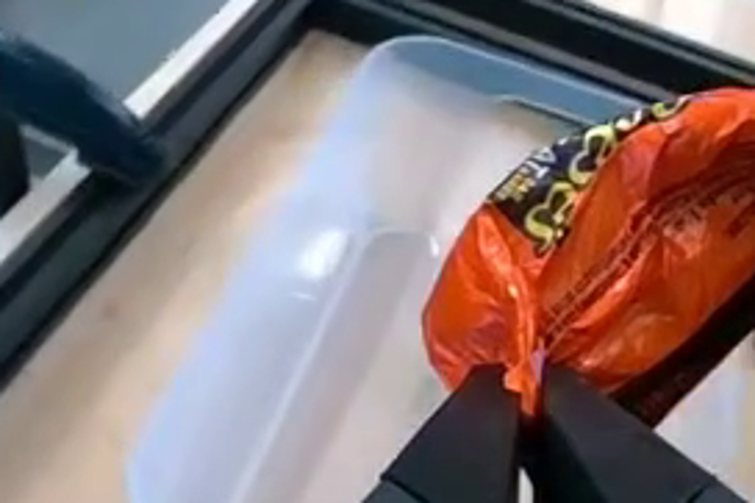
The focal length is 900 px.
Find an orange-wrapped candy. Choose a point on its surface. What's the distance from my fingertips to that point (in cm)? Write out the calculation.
Where the fingertips would meet: at (530, 412), depth ≈ 11.0 cm
Orange-wrapped candy: at (678, 218), depth ≈ 11.3 cm
Ahead = object depth − fingertip depth = 11.3 − 11.0 = 0.3 cm
Right of the fingertips ≈ 1.9 cm
Down from the fingertips ≈ -2.4 cm
Straight-line distance = √(ahead² + right² + down²) = √(0.3² + 1.9² + (-2.4)²) = 3.1 cm
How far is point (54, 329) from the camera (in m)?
0.287
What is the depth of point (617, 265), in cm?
11.3
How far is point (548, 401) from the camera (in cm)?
9.3
